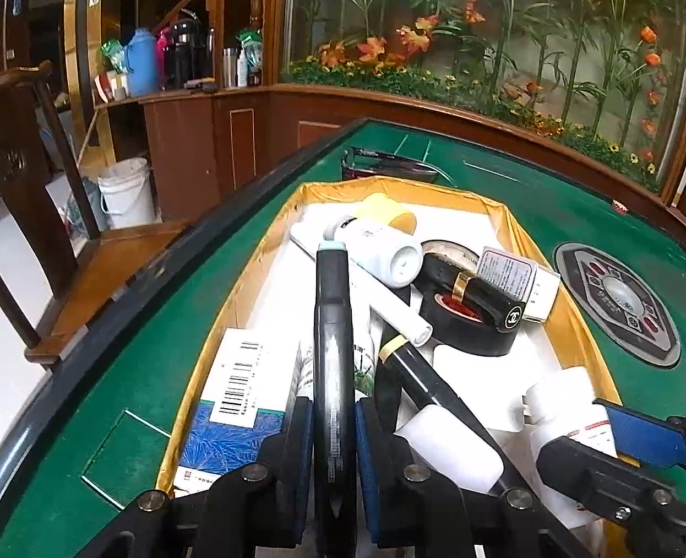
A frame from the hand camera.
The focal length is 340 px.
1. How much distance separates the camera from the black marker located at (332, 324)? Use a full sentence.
The camera sees the black marker located at (332, 324) at a depth of 12.0 cm.
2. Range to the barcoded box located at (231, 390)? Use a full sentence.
The z-distance from the camera to the barcoded box located at (231, 390) is 11.5 cm.
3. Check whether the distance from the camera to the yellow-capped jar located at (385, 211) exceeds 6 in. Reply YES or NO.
YES
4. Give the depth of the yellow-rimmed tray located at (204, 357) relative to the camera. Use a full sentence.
The yellow-rimmed tray located at (204, 357) lies at roughly 12.3 cm from the camera.
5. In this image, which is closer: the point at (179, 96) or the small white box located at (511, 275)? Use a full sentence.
Depth-wise, of the point at (179, 96) and the small white box located at (511, 275), the nearer is the small white box located at (511, 275).
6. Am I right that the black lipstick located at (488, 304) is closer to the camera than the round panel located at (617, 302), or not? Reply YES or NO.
YES
